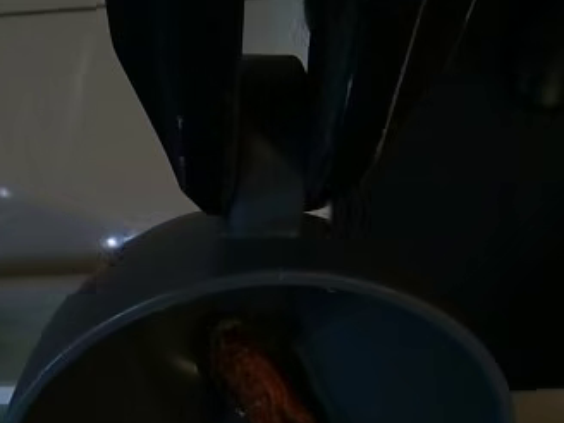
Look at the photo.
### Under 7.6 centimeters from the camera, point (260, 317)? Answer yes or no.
No

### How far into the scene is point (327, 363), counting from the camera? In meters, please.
About 0.167 meters

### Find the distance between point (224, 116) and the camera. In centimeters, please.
About 7.9 centimeters

